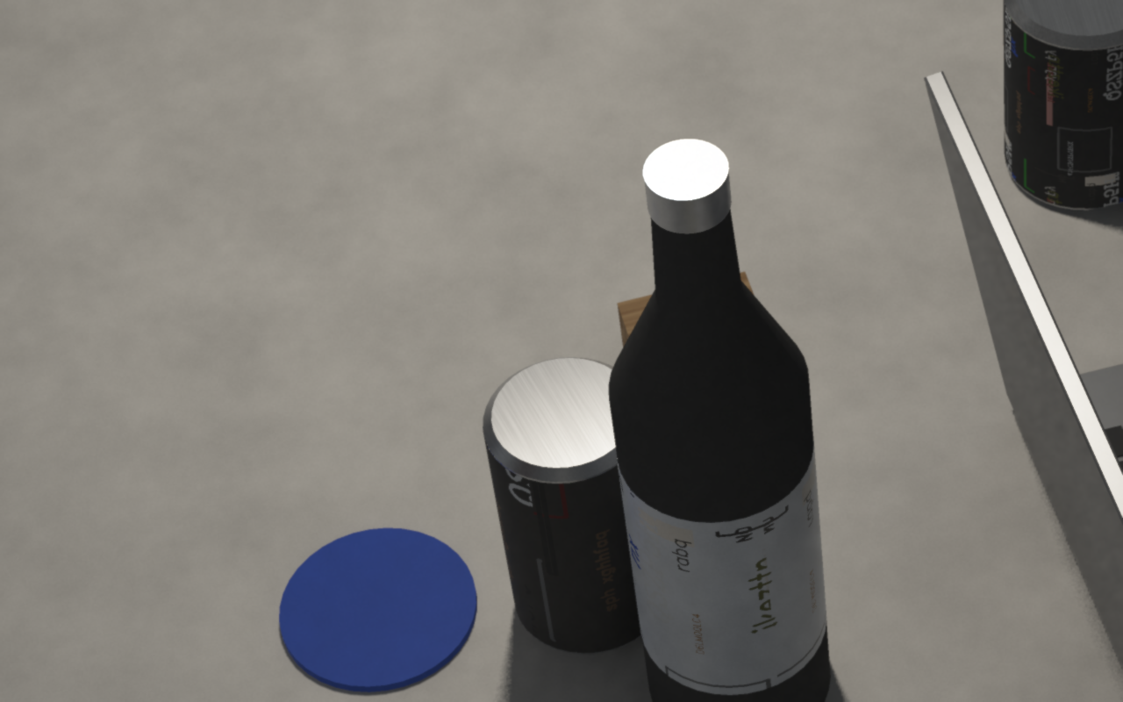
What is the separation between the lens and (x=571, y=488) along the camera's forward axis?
1.357m

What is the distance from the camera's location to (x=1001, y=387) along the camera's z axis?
151.9cm

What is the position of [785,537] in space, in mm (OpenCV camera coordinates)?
(86, 71, 1313)

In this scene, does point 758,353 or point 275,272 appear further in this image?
point 275,272

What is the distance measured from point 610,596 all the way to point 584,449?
8.3cm

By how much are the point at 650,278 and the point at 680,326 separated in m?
0.341

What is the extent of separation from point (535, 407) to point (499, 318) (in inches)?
8.07

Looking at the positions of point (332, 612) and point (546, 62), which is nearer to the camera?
point (332, 612)

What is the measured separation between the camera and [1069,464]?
131.6 cm

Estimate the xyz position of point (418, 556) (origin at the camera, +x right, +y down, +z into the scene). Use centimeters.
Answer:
(-6.2, 8.9, 148.3)

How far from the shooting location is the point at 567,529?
1.377 meters

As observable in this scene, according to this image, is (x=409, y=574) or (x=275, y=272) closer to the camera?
(x=409, y=574)

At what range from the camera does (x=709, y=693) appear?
1.375m

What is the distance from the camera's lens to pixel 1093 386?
58.98 inches

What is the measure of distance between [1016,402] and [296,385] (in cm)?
33.0

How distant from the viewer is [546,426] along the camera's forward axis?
136.9 centimetres

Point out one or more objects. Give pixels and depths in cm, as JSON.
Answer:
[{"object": "can", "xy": [562, 505], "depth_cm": 136.5}]

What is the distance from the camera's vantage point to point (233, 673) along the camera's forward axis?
1456mm
